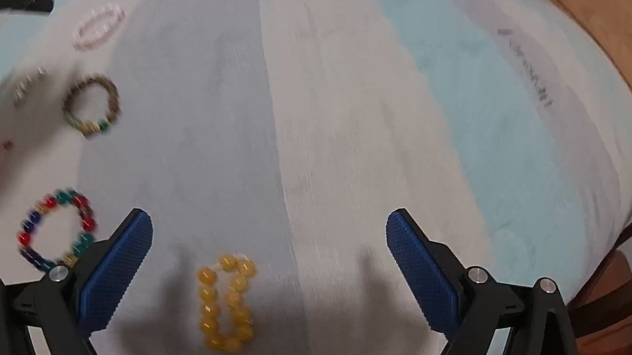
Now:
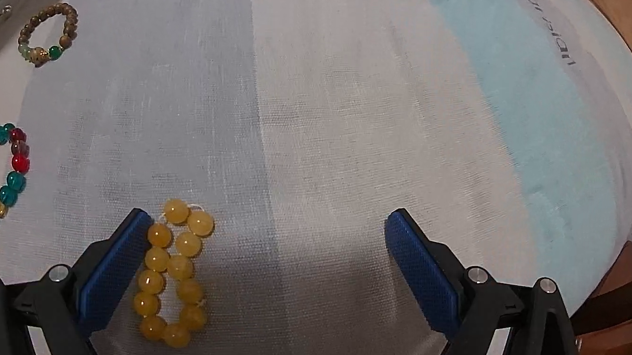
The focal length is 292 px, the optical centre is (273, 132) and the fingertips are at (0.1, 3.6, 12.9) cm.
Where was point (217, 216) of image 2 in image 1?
[258, 262]
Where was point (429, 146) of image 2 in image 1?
[411, 202]
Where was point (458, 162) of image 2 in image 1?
[435, 213]
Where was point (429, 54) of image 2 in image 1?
[414, 123]
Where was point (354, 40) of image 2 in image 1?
[353, 119]
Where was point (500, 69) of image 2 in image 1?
[477, 127]
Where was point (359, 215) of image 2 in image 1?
[360, 260]
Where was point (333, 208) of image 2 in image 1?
[339, 256]
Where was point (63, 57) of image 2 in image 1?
[111, 132]
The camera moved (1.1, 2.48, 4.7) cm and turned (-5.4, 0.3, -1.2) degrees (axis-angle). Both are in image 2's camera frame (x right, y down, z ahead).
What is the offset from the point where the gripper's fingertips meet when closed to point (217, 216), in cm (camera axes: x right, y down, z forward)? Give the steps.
Match in image 1: (258, 262)
Lens distortion: small
Corrected for the turn = (258, 262) rotated by (5.4, -0.3, 1.2) degrees = (255, 230)
Shift in x = 255 − 217 = 38 px
Pixels from centre = 255 − 273 = -18 px
Depth = (focal length × move right − pixels from centre × move ahead) / shift = (292 × 1.1 − (-18) × 4.7) / 38 = (321.2 − (-84.6)) / 38 = 405.8 / 38 = 10.7 cm
Right of the camera = (x − centre x) × depth / focal length = (217 − 273) × 10.7 / 292 = -2.1 cm
Down from the camera = (y − centre y) × depth / focal length = (216 − 132) × 10.7 / 292 = 3.1 cm
From the fingertips = (right, down, depth) − fingertips = (-2.1, 3.1, 10.7) − (0.1, 3.6, 12.9) = (-2.2, -0.5, -2.2) cm
Between the fingers? maybe
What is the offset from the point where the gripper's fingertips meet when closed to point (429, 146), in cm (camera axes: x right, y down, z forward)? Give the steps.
Match in image 1: (411, 202)
Lens distortion: too large to triangulate
Estimated depth ≈ 12.9 cm
Right of the camera ≈ 7.7 cm
Down from the camera ≈ 0.7 cm
From the fingertips = (right, down, depth) − fingertips = (7.7, 0.7, 12.9) − (0.1, 3.6, 12.9) = (7.6, -2.9, 0.0) cm
Between the fingers? no
